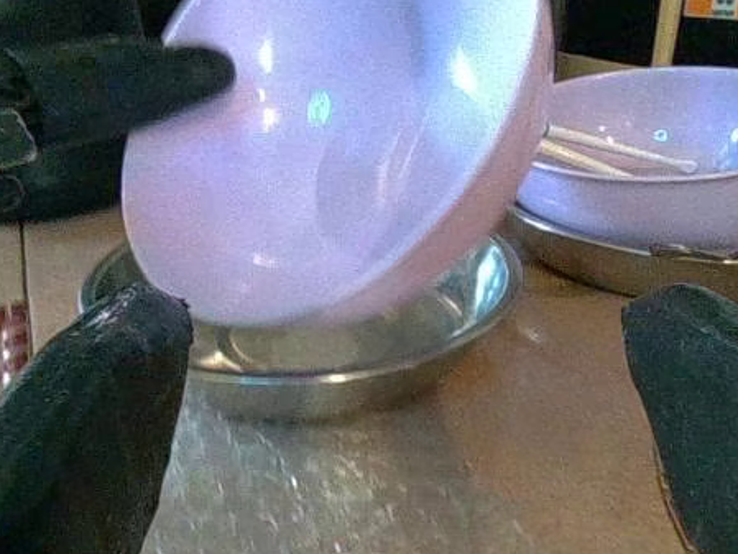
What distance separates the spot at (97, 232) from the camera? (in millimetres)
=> 387 mm
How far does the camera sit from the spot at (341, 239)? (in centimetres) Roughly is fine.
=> 23 cm
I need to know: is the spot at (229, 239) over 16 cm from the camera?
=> yep
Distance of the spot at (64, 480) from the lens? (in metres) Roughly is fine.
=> 0.06 m
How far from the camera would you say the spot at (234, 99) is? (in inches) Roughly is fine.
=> 10 in
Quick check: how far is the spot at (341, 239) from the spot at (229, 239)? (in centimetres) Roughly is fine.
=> 4 cm
